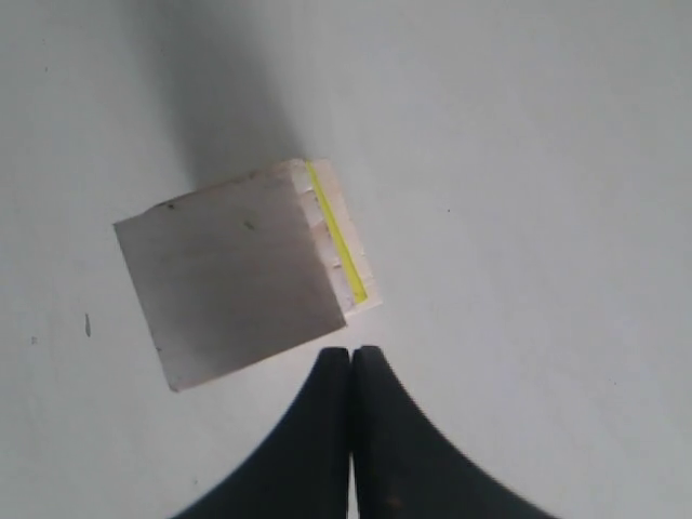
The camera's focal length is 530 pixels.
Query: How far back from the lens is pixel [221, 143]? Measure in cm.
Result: The depth is 35.4 cm.
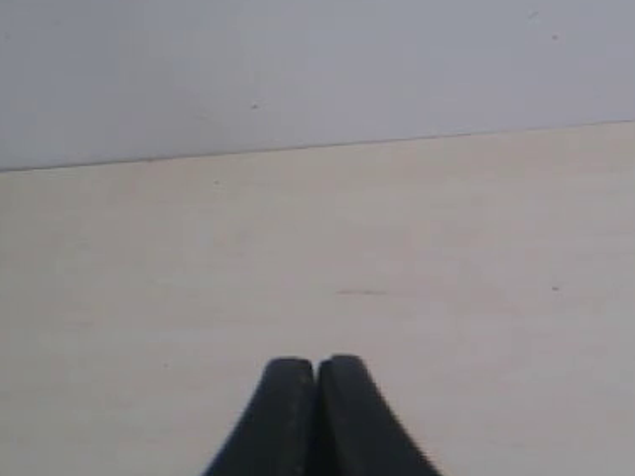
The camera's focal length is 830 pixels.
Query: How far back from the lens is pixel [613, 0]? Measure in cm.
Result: The depth is 53.1 cm.
